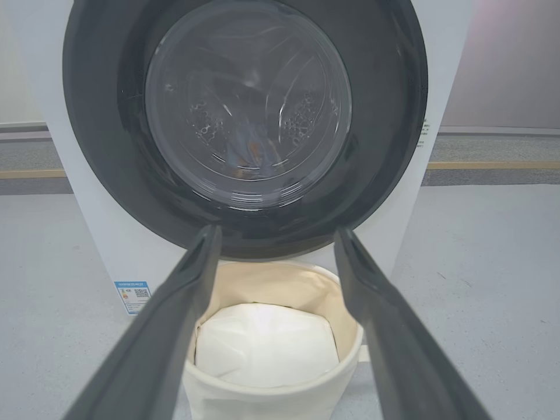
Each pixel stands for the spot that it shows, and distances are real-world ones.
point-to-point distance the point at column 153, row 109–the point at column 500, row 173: 144.6 cm.
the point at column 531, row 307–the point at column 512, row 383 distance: 26.7 cm.
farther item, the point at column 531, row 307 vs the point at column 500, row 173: The point at column 500, row 173.
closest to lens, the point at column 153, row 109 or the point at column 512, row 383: The point at column 153, row 109.
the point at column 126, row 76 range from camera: 36.6 cm.
